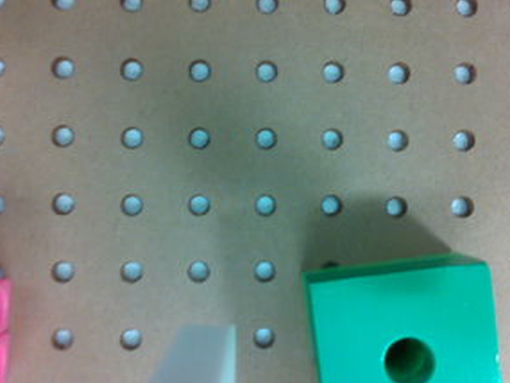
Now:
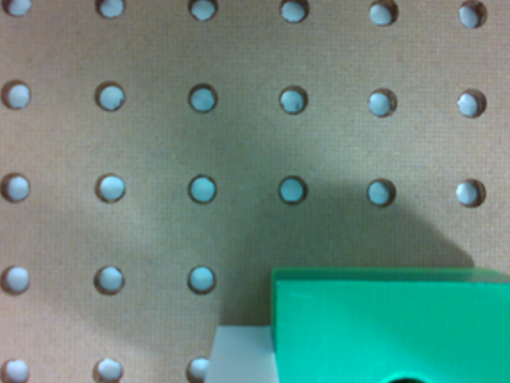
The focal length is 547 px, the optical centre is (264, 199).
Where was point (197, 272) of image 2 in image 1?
[261, 266]
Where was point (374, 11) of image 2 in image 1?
[392, 72]
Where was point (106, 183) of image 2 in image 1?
[195, 201]
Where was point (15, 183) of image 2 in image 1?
[131, 201]
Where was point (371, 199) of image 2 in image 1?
[388, 212]
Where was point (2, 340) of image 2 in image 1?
[123, 315]
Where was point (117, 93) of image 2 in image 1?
[204, 136]
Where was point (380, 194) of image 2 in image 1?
[395, 208]
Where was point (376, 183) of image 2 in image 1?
[393, 200]
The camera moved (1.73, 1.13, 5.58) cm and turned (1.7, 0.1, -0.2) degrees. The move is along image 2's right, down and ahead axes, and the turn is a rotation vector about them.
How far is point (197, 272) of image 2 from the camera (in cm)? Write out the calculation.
In image 1: (261, 266)
Lens distortion: small
Without the rotation = (261, 266) rotated by (-1.7, -0.1, 0.2) degrees = (260, 283)
Shift in x = 260 - 197 = 63 px
Pixels from centre = 260 - 264 = -4 px
Depth = (focal length * move right - pixels from centre * move ahead) / shift = (547 * 1.73 - (-4) * 5.58) / 63 = (946.31 - (-22.32)) / 63 = 968.63 / 63 = 15.4 cm
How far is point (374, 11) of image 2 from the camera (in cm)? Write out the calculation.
In image 1: (392, 72)
Lens distortion: small
Without the rotation = (392, 72) rotated by (-1.7, -0.1, 0.2) degrees = (391, 89)
Shift in y = 89 - 11 = 78 px
Pixels from centre = 89 - 199 = -110 px
Depth = (focal length * move down - pixels from centre * move ahead) / shift = (547 * 1.13 - (-110) * 5.58) / 78 = (618.11 - (-613.8)) / 78 = 1231.91 / 78 = 15.8 cm
